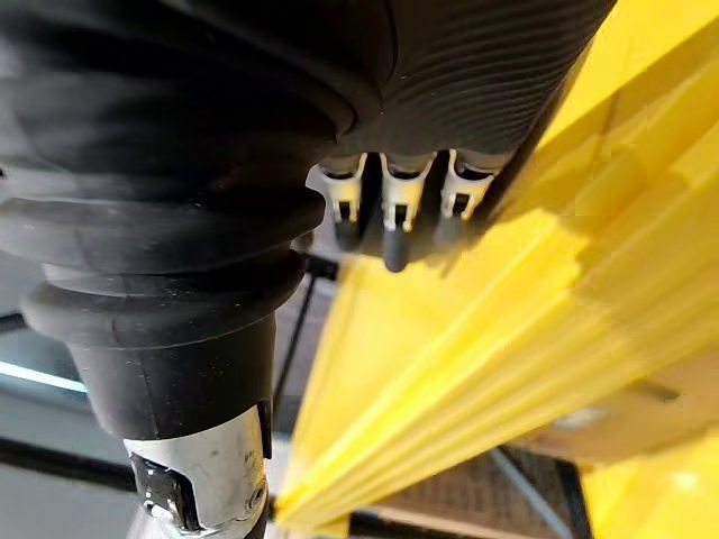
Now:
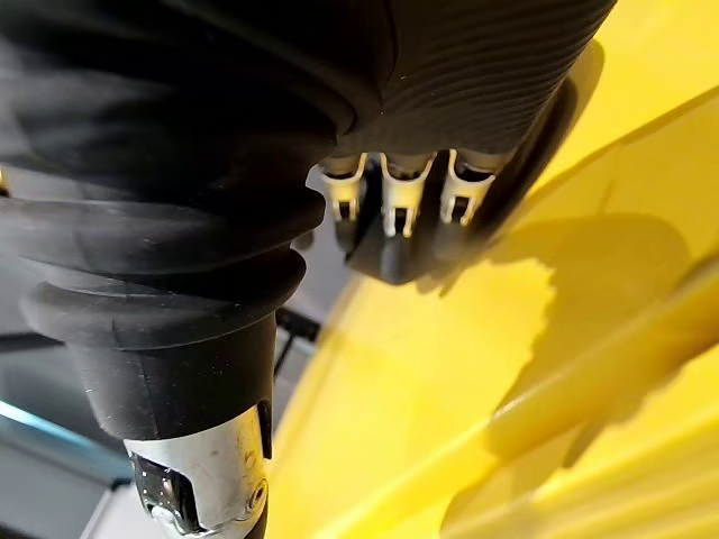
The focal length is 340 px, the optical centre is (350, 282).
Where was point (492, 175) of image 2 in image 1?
on the gripper
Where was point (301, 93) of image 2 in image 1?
on the gripper
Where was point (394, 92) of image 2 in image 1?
on the gripper
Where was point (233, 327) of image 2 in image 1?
on the gripper
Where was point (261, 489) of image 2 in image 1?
on the gripper
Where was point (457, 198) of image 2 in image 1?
on the gripper
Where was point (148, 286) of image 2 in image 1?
on the gripper
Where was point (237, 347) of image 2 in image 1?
on the gripper
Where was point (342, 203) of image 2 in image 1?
on the gripper
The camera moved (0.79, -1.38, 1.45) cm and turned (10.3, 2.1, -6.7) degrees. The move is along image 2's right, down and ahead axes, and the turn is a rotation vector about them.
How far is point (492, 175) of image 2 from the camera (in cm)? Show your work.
In image 1: it moves with the camera, so can't triangulate
Depth ≈ 11.5 cm
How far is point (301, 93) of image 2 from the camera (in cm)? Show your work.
In image 1: it moves with the camera, so can't triangulate
Depth ≈ 5.4 cm
